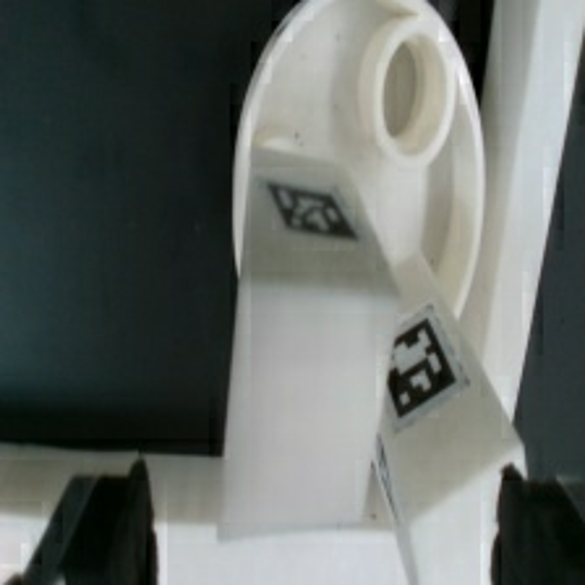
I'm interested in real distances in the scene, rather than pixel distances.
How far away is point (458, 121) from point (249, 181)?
106mm

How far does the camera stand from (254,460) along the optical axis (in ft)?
0.297

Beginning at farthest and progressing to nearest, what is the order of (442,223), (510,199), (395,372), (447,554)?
(442,223) → (510,199) → (395,372) → (447,554)

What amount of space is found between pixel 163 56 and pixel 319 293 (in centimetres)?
11.9

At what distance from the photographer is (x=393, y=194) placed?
188 mm

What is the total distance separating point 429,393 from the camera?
0.137 m

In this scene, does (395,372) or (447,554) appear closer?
(447,554)

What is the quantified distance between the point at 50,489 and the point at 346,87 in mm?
164

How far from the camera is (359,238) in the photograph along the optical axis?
0.105 metres

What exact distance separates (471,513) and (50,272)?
0.577 feet

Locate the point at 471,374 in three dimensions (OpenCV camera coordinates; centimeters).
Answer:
(5.7, 1.6, 13.5)

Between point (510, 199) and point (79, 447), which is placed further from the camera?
point (79, 447)

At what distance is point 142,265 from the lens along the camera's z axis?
0.615 ft

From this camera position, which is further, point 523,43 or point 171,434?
point 171,434

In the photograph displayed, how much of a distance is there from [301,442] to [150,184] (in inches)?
4.69

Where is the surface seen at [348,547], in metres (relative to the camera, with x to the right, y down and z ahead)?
(0.025, 0.070, 0.199)

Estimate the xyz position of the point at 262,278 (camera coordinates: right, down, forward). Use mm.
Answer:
(-7, -1, 81)

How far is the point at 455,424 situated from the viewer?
12.9 cm

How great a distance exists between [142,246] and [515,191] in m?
0.161

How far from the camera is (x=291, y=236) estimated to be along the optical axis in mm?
96

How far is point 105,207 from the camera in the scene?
0.592ft

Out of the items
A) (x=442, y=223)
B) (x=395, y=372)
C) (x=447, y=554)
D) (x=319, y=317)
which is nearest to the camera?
(x=319, y=317)

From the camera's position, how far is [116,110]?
173 mm
